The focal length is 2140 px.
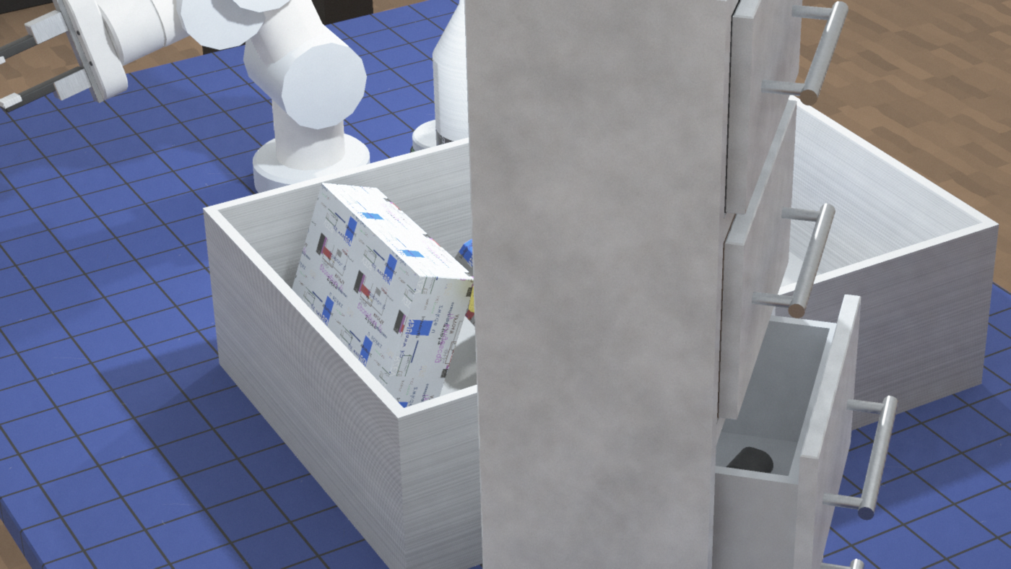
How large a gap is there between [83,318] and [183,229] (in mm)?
195

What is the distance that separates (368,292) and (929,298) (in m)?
0.500

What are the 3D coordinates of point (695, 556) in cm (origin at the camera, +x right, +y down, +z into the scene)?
(12.5, 18.0, 141.9)

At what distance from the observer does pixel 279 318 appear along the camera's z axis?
73.29 inches

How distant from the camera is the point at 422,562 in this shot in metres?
1.749

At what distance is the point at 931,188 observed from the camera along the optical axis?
1974 mm

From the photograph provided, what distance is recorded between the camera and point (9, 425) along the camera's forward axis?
6.477 ft

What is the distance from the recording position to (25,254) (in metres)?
2.250

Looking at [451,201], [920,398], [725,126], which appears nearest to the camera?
[725,126]

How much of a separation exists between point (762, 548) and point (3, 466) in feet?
2.581

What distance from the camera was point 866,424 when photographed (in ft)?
6.384

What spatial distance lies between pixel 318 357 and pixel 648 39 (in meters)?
0.640

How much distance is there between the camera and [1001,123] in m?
4.060

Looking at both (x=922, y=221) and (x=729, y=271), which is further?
(x=922, y=221)

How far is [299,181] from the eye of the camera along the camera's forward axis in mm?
2306

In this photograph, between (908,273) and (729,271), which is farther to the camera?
(908,273)

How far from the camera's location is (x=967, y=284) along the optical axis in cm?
192.9

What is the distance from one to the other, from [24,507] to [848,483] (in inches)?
28.22

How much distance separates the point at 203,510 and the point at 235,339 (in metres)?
0.198

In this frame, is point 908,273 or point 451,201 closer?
point 908,273

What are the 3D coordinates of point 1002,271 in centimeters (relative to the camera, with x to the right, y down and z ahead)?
(83.1, -2.1, 358.2)

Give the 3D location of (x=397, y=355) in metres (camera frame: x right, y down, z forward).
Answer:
(-0.094, 0.062, 1.866)

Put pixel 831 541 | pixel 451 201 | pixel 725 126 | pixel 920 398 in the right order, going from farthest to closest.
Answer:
pixel 451 201 > pixel 920 398 > pixel 831 541 > pixel 725 126
